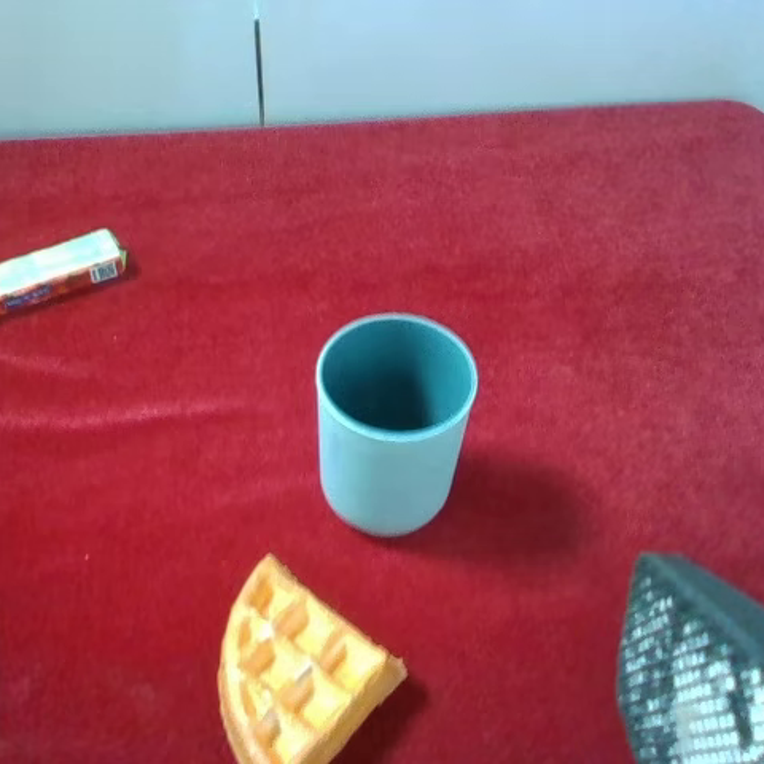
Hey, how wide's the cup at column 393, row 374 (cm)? That'd be about 6.7 cm.
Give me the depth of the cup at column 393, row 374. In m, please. 0.485 m, roughly.
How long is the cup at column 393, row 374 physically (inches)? Looks like 4.4 in.
